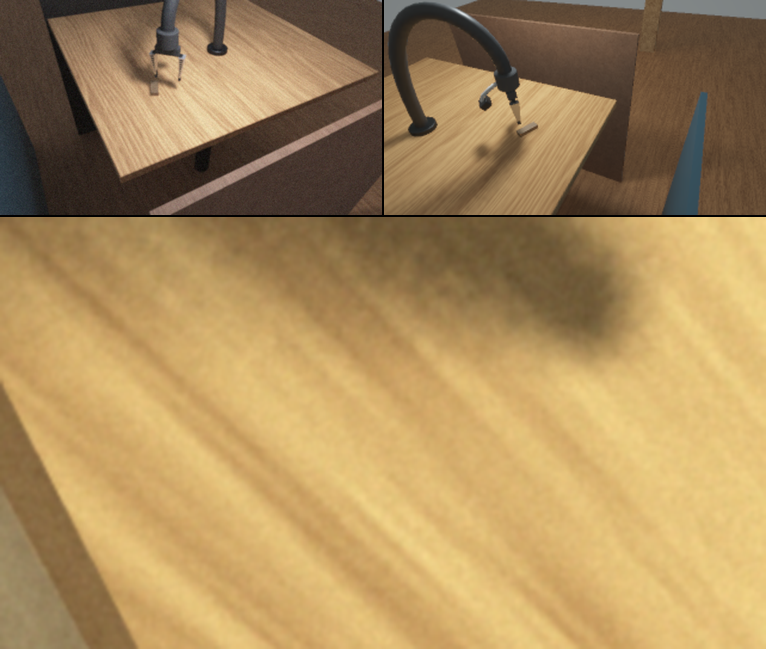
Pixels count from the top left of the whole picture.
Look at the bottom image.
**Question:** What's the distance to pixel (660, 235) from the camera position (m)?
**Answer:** Roughly 0.140 meters from the viewpoint.

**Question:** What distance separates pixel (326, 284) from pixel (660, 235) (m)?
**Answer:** Somewhere around 0.034 meters.

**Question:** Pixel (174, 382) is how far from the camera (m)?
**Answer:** Roughly 0.143 meters from the viewpoint.

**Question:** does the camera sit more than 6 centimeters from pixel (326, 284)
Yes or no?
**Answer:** Yes

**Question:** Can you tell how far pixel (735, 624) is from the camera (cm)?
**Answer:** 17.2 centimeters or so.

